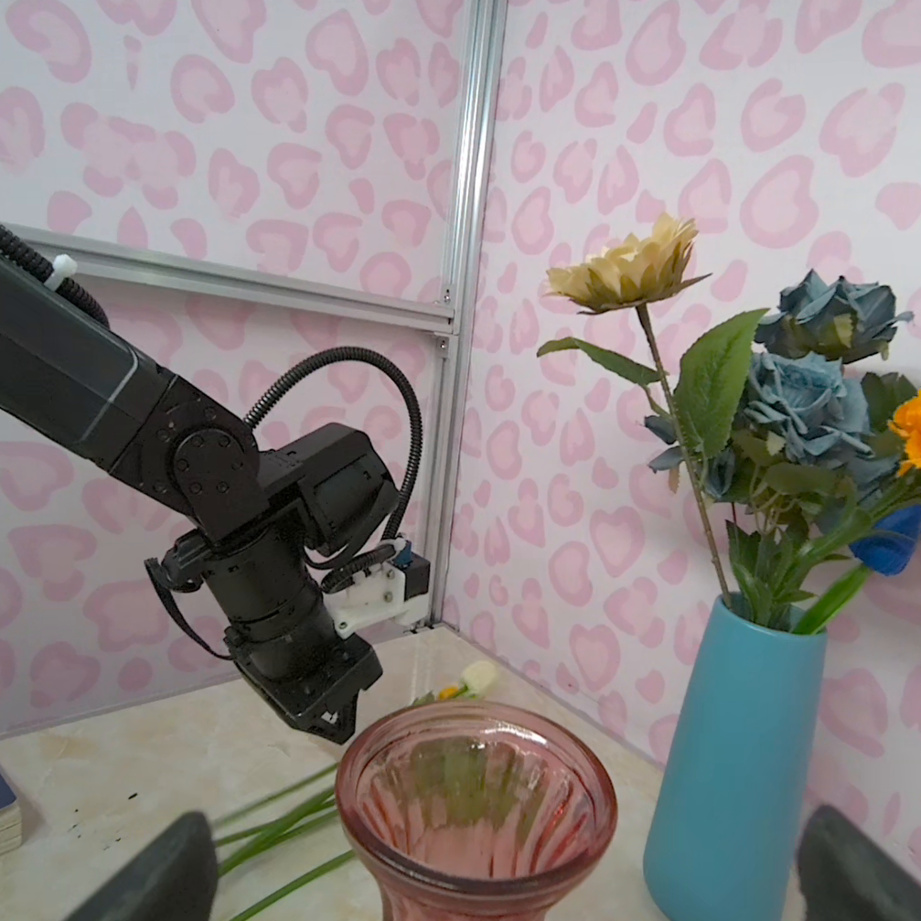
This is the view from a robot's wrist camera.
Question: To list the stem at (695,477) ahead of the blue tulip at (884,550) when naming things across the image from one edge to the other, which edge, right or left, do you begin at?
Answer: Left.

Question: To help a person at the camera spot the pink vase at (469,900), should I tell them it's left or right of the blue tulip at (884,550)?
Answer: Left.

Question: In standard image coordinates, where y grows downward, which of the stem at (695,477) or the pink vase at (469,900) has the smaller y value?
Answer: The stem.

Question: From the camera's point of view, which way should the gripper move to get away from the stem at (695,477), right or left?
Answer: Left.

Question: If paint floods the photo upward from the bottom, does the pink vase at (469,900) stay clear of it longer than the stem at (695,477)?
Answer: No.

